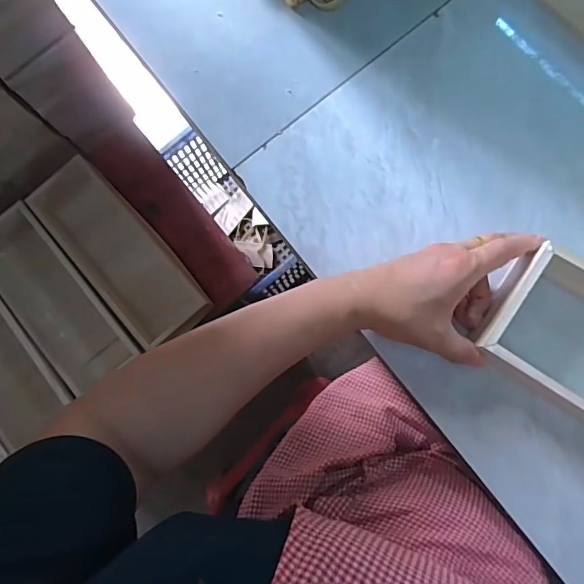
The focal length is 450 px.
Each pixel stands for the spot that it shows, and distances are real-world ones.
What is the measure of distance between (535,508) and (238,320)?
300 mm

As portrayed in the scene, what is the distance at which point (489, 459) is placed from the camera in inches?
15.05

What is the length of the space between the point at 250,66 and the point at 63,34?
22.9 centimetres

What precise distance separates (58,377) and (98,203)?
0.24 metres

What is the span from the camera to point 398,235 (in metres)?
0.41

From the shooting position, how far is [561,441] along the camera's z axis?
1.247 ft

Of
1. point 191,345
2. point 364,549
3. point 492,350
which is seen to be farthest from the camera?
point 492,350

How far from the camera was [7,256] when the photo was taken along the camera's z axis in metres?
0.63

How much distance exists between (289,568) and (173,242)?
0.51 metres

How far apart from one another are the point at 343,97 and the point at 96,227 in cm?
39.8

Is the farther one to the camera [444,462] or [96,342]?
[96,342]

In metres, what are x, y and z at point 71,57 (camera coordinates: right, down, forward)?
(-0.254, -0.271, 0.515)

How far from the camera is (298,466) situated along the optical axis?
415 mm

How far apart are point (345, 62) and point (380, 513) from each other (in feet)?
1.36

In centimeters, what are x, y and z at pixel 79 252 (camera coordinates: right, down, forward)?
(-29.8, -5.5, 62.4)

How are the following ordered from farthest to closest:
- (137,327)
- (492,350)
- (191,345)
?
(137,327), (492,350), (191,345)

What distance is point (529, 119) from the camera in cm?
41.1

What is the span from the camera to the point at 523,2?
1.378 feet

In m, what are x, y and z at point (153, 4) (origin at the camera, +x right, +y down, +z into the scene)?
(-0.138, -0.287, 0.445)

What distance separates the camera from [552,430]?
381 millimetres

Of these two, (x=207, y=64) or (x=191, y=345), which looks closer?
(x=191, y=345)

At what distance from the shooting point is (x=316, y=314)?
330 millimetres
